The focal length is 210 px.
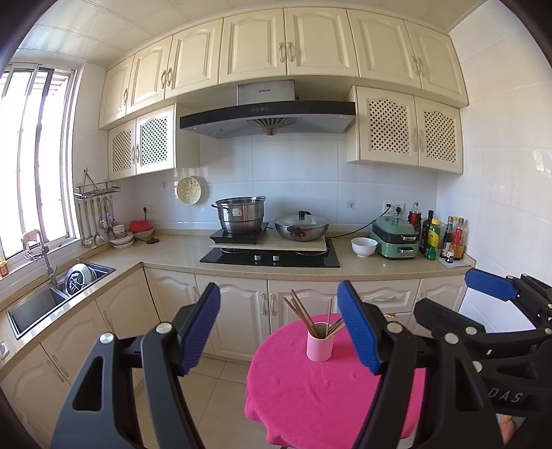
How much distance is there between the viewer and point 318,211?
146.5 cm

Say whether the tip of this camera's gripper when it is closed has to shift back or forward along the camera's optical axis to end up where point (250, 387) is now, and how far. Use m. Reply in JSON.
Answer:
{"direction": "forward", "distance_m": 0.344}

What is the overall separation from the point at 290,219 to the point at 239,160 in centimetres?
60.3

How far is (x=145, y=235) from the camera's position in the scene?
59.82 inches

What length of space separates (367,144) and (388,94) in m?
0.351

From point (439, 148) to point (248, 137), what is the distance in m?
1.271

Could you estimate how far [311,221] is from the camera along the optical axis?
1.187 meters

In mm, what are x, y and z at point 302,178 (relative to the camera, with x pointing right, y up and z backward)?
(165, 362, -1418)

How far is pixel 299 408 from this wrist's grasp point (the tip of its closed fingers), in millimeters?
499

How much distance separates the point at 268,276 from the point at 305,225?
336mm

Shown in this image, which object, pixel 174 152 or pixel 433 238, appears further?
pixel 174 152

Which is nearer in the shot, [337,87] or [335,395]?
[335,395]

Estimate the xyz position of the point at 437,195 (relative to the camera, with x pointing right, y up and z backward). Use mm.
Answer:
(1218, 273, -1274)

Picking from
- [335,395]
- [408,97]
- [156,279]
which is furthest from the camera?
[156,279]

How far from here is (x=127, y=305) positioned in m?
0.954

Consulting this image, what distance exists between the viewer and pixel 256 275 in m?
1.012

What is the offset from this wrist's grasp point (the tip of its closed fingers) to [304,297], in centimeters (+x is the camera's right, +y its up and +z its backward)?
(12.9, -29.7, -88.6)

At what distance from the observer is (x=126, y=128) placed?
1.171 m

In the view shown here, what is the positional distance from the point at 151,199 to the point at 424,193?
2.250 m

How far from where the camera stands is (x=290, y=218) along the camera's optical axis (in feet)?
4.120

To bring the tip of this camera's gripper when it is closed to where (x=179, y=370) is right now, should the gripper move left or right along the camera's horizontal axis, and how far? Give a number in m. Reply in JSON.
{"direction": "left", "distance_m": 0.036}

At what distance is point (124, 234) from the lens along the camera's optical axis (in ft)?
4.503

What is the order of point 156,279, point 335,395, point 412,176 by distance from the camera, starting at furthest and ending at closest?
1. point 412,176
2. point 156,279
3. point 335,395

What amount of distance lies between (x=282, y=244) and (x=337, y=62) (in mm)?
1025

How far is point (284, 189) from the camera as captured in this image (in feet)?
4.781

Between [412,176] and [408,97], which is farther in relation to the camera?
[412,176]

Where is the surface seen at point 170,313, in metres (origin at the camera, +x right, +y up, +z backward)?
(-0.714, -0.550, -1.211)
